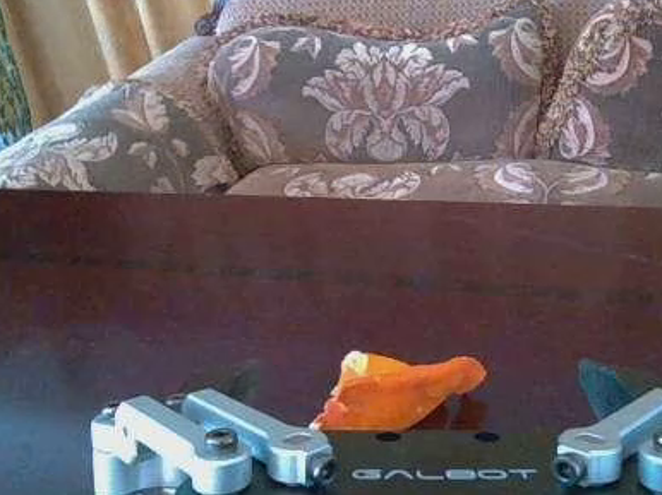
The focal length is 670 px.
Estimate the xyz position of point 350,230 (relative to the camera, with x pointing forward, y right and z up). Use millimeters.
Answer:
(350, 11, 9)

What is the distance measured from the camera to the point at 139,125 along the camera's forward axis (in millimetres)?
1266

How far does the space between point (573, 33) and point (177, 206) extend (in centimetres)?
103.5

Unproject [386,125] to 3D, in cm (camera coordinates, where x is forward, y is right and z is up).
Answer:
(128.7, 11.0, 23.6)

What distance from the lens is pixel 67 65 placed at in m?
2.514

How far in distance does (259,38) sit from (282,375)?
1.173 metres

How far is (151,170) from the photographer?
1232mm

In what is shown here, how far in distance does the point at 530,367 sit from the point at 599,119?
1.005 meters

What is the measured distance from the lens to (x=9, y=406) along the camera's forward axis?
282 mm

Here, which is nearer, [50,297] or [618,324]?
[618,324]

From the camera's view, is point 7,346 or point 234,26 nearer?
point 7,346

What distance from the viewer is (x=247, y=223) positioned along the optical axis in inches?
14.73

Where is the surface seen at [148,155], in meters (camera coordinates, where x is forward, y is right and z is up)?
(1.238, -0.326, 0.169)

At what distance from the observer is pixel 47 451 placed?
257 mm

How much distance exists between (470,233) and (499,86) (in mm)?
978

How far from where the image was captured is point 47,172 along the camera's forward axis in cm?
109.0

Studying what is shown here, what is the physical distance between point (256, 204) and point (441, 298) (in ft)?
0.475

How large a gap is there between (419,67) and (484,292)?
1.050 meters

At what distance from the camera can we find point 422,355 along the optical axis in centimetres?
25.9

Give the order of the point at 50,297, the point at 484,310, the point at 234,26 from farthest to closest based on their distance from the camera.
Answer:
the point at 234,26 > the point at 50,297 > the point at 484,310

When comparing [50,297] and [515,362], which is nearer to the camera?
[515,362]

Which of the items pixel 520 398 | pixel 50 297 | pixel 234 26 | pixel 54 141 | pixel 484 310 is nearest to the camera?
pixel 520 398

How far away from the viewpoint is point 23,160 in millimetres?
1112
